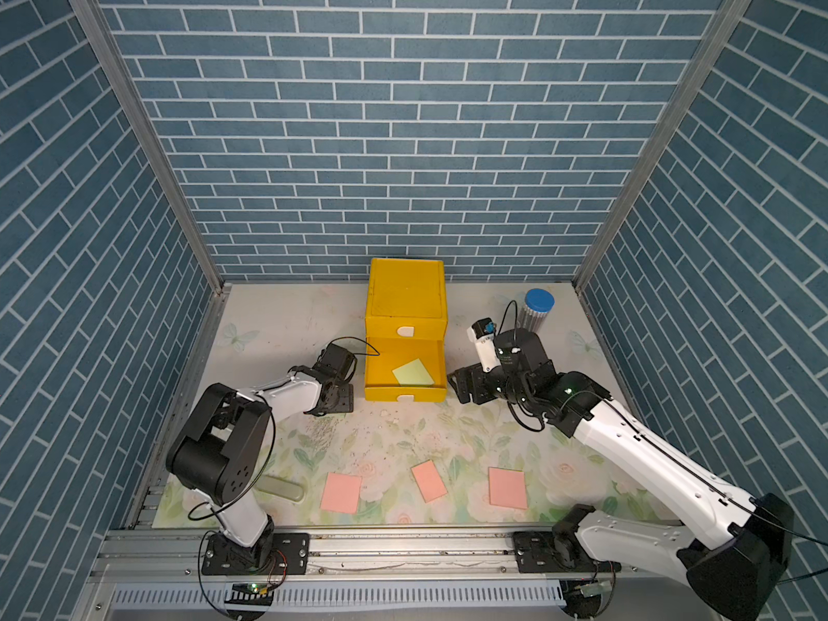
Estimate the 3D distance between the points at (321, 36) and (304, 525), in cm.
99.0
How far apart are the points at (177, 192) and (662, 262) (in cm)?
122.7
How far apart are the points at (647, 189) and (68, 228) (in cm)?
128.3
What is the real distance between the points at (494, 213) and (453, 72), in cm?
39.1
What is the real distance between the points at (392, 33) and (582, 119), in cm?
47.3
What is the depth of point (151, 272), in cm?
92.3
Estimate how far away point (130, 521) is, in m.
0.834
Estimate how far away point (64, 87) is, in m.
0.679
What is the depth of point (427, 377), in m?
0.921
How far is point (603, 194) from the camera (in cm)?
103.2
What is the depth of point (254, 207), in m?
1.060
